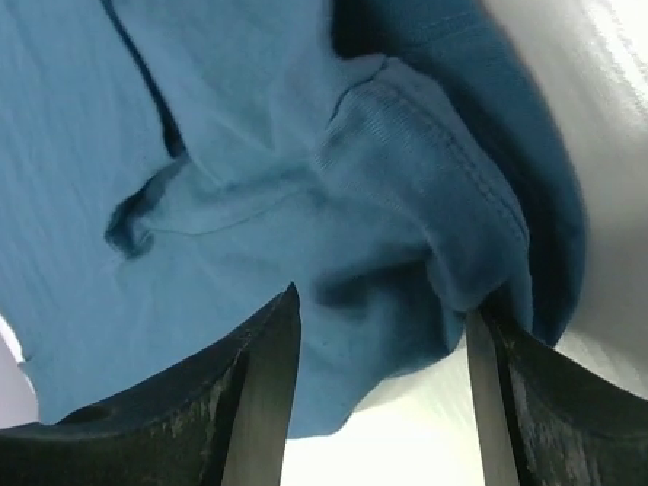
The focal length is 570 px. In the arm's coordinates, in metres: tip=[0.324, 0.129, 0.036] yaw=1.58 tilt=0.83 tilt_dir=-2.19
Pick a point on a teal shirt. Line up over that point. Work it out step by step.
Teal shirt: at (374, 201)
Going straight down, the gripper lands at: (401, 295)
Offset right in the picture ≈ -0.005 m
Offset up in the picture ≈ 0.027 m
Picture right, in the arm's axes = (cos(yaw), sin(yaw)) = (cos(1.58), sin(1.58)) = (-0.009, 1.000)
Picture up, in the arm's axes = (-sin(yaw), cos(yaw)) = (-1.000, -0.009)
Move = offset right * picture right + offset up * picture up = -0.005 * (-0.009, 1.000) + 0.027 * (-1.000, -0.009) = (-0.027, -0.005) m
Goal = tip + move = (0.324, 0.129) + (-0.027, -0.005) = (0.297, 0.124) m
Distance to move = sqrt((-0.027)^2 + (-0.005)^2) = 0.027 m
Lined up to begin with (within 0.02 m)? 0.027 >= 0.02, so no
